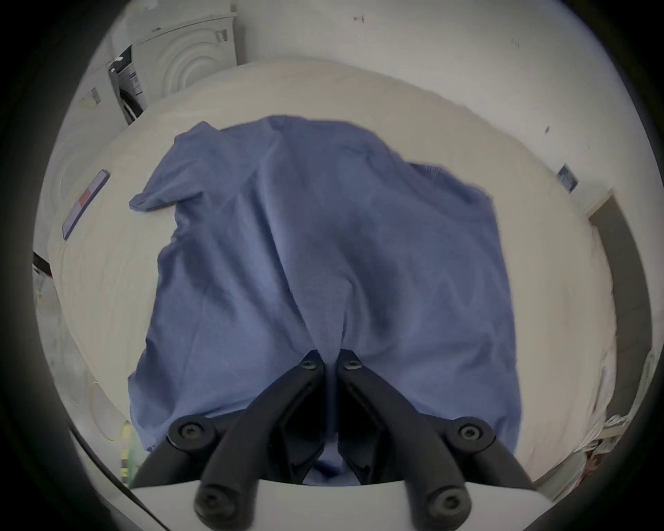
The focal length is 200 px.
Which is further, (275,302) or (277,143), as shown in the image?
(277,143)

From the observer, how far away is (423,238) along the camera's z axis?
16.5 centimetres

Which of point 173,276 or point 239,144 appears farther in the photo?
point 239,144

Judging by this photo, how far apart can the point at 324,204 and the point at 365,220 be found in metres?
0.040

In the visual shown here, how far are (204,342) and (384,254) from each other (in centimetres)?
16.0

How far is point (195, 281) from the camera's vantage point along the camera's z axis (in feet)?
0.441

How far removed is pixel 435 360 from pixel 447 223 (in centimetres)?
13.0

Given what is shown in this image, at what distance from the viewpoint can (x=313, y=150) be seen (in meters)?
0.196

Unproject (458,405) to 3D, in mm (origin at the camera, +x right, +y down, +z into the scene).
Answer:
(112, 124, 121)

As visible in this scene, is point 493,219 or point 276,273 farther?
point 493,219

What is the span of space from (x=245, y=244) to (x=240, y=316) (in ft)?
0.189

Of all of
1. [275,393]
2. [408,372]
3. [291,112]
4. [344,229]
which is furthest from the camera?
[291,112]

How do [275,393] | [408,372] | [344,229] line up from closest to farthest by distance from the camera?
[275,393], [408,372], [344,229]

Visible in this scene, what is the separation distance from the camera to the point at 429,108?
0.365 m

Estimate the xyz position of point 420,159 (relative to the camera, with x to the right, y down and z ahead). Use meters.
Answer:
(0.124, -0.150, 0.232)

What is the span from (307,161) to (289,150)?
25 mm

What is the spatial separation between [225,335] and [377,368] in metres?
0.115

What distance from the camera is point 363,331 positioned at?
137 millimetres

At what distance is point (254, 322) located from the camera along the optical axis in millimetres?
128

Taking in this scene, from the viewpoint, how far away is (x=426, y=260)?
0.159 meters

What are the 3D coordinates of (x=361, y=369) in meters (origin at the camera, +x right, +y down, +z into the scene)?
(0.014, 0.049, 0.085)

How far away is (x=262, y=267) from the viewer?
0.465ft

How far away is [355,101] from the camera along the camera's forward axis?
0.296 m
